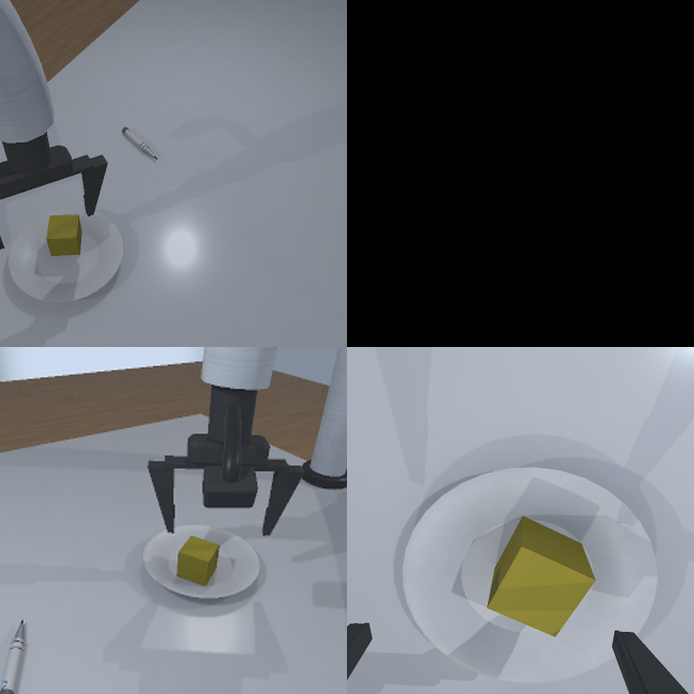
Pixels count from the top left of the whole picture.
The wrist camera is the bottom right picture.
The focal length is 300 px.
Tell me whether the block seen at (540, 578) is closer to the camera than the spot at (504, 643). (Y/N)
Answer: Y
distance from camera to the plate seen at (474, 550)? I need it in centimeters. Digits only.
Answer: 17.6
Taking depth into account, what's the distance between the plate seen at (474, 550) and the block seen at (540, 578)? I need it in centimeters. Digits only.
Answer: 5.5
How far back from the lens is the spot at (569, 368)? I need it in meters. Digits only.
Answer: 0.143
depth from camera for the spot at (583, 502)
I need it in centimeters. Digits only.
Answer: 15.5
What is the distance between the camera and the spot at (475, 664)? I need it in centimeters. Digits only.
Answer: 19.6
